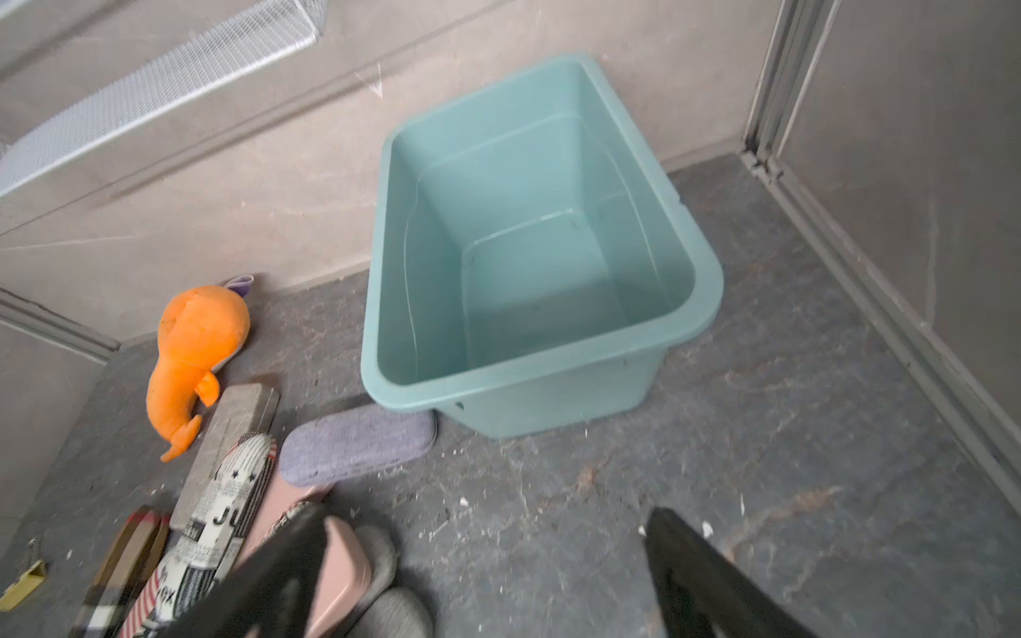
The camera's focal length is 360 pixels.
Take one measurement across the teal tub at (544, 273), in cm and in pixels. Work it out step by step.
Physical span ≈ 22.1 cm
Opposite edges: (364, 329), (677, 197)
Span in pixels = √((677 - 364)² + (329 - 197)²) = 340 px
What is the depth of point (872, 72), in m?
0.337
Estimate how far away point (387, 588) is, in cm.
32.6
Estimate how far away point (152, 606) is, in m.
0.354
